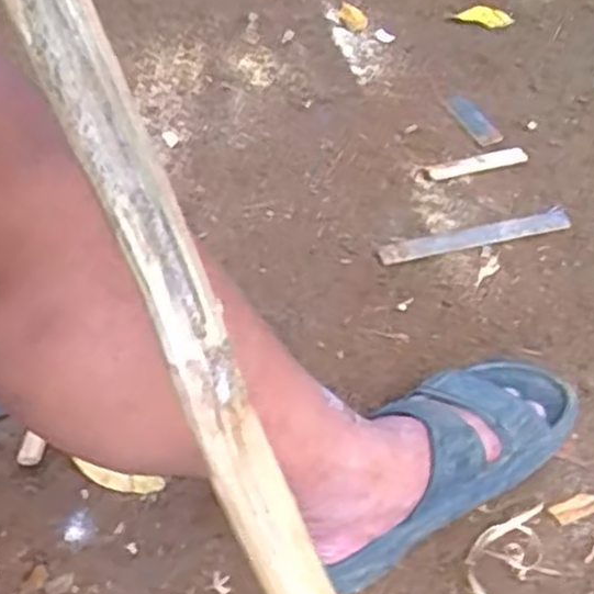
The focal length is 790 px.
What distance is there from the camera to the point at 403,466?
576mm

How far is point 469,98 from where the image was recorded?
3.586 feet

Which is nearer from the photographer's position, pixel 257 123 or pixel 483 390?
pixel 483 390

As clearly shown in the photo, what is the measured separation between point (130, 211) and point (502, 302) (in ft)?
2.08

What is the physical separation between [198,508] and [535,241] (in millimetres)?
487

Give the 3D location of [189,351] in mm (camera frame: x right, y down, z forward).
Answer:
(-36, 19, 273)

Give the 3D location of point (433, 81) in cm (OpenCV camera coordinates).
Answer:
(19.5, -30.7, 111.6)

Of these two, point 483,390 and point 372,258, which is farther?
point 372,258

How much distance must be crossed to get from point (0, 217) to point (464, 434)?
15.27 inches

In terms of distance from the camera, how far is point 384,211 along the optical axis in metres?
0.92

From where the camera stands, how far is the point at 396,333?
791 millimetres

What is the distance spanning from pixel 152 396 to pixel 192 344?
0.16 metres

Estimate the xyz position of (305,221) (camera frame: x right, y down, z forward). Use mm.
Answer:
(12, -89, 928)

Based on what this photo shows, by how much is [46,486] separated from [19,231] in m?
0.37

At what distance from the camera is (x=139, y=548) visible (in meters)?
0.64

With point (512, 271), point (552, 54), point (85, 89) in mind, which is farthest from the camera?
point (552, 54)

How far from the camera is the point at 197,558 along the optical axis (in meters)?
0.63

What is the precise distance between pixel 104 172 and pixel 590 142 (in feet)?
2.96

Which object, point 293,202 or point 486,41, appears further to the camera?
point 486,41

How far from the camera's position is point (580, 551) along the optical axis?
63.5cm

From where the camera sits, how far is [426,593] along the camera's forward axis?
612mm

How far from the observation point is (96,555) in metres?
0.64

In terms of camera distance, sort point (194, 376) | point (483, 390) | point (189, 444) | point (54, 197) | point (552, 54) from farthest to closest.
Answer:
1. point (552, 54)
2. point (483, 390)
3. point (189, 444)
4. point (54, 197)
5. point (194, 376)
